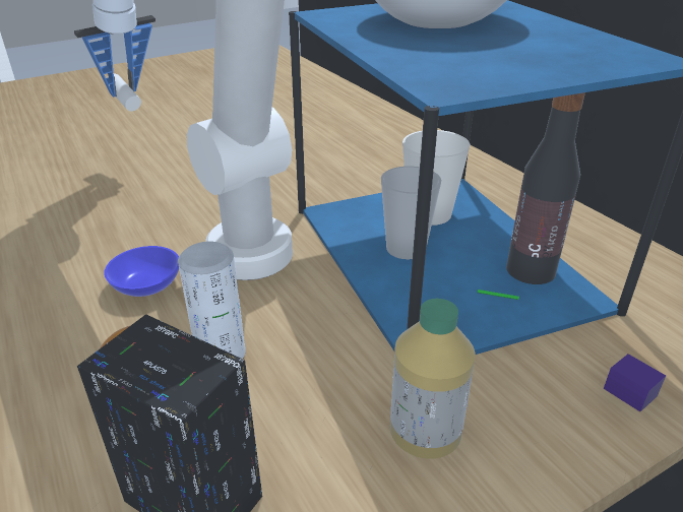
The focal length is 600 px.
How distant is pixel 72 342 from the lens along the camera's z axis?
2.167 ft

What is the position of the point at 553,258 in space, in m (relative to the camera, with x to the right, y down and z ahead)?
(0.252, 0.003, 0.719)

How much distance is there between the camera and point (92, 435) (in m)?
0.556

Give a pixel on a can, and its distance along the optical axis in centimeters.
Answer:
(212, 296), 56.5 centimeters

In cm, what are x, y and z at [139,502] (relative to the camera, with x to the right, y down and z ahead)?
(-16.4, 20.0, 47.8)

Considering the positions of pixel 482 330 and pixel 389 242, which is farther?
pixel 389 242

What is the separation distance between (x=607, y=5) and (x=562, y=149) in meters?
0.397

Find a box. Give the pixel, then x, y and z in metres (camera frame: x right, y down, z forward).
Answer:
[174, 421], at (-0.105, 0.103, 0.369)

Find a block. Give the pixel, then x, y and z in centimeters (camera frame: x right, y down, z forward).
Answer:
(634, 382), at (27.7, 12.0, 57.5)

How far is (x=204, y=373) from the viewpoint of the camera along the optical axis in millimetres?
402

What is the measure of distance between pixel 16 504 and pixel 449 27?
628mm

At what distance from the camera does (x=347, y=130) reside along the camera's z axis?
115.8 centimetres

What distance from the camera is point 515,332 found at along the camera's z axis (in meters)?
0.665

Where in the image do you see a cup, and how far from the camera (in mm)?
(404, 208), 731 mm

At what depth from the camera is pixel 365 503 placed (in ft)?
1.640

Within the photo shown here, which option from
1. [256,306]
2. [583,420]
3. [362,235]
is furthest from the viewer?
[362,235]

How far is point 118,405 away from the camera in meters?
0.404

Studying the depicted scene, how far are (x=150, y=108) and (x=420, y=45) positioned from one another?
829 mm

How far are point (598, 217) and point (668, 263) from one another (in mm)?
126

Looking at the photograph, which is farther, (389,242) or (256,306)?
(389,242)

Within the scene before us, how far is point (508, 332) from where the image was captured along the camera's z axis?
66.5 cm
